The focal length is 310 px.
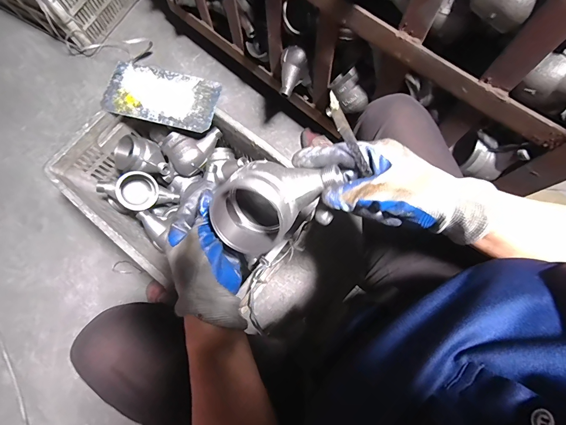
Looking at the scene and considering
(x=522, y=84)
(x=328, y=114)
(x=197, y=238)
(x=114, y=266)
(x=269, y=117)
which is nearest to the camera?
(x=197, y=238)

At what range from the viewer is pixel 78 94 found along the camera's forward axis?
0.957 meters

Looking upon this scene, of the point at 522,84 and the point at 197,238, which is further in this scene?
the point at 522,84

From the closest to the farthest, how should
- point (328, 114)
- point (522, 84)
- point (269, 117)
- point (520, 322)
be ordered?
point (520, 322)
point (522, 84)
point (328, 114)
point (269, 117)

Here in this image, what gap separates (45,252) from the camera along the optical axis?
832 mm

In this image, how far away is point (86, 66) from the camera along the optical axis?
3.219ft

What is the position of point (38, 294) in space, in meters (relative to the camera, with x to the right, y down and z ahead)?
(-0.637, 0.214, 0.803)

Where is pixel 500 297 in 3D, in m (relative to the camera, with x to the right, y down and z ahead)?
(0.155, 0.061, 0.220)

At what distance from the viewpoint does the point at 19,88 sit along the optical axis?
3.142 ft

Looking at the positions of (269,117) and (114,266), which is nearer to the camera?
(114,266)

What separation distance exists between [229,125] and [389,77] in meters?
0.316

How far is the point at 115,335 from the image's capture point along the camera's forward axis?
35.0 centimetres

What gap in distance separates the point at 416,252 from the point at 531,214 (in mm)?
136

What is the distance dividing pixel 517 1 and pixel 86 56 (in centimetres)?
113.7

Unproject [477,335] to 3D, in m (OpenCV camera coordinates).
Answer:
(0.128, 0.081, 0.202)

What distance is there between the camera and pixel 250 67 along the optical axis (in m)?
0.844

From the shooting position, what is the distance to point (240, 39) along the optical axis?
2.554ft

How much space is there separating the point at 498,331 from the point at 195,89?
0.640m

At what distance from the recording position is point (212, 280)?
0.303 metres

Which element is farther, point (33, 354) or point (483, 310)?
point (33, 354)

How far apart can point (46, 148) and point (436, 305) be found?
3.532 ft

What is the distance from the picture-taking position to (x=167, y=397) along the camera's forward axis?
0.344m

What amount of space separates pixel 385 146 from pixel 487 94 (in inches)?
9.55
